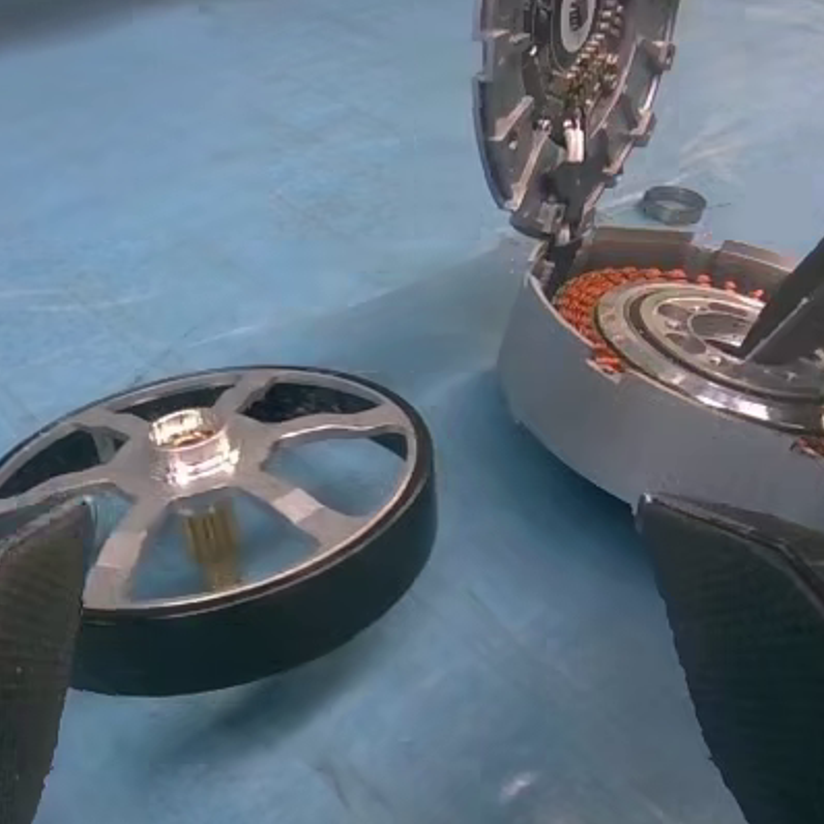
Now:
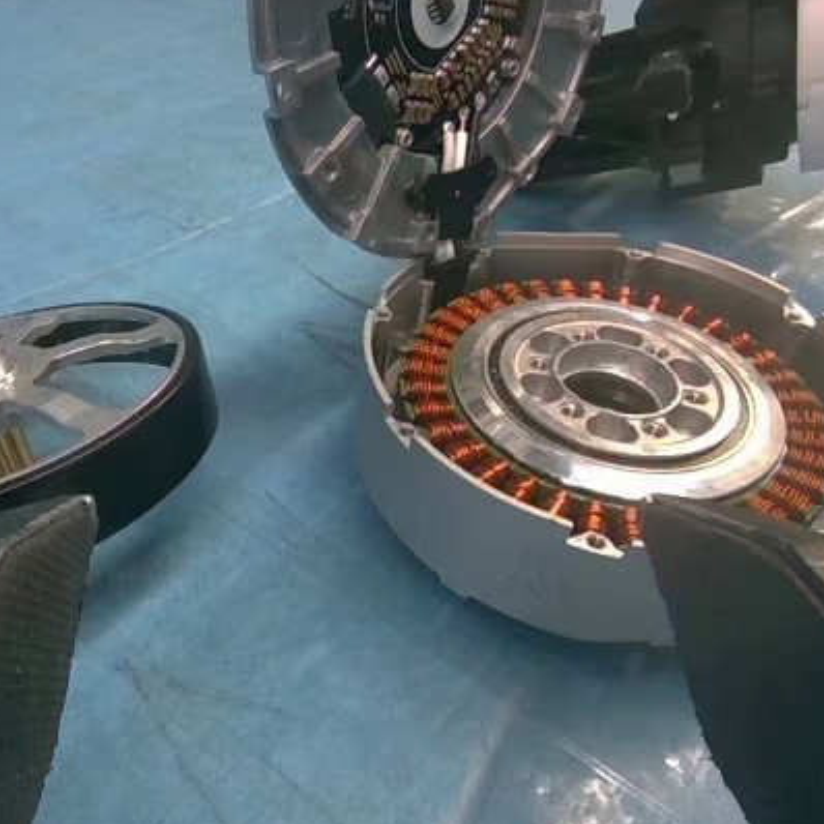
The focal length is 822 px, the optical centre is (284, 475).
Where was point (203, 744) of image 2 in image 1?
out of view
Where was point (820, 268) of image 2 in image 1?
out of view
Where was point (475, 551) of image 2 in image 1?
hidden
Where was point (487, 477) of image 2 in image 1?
hidden
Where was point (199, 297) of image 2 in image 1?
[394, 359]
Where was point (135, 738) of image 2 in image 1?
out of view
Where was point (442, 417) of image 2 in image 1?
hidden
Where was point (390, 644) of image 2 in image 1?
[600, 781]
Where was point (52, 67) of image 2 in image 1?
[242, 91]
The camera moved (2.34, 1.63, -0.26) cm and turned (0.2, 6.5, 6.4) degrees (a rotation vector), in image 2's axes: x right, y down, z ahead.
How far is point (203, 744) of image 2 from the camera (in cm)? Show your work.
Match in image 1: out of view, so can't triangulate
Estimated depth ≈ 12.7 cm
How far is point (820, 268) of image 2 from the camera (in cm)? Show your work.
Match in image 1: out of view, so can't triangulate
Estimated depth ≈ 23.5 cm
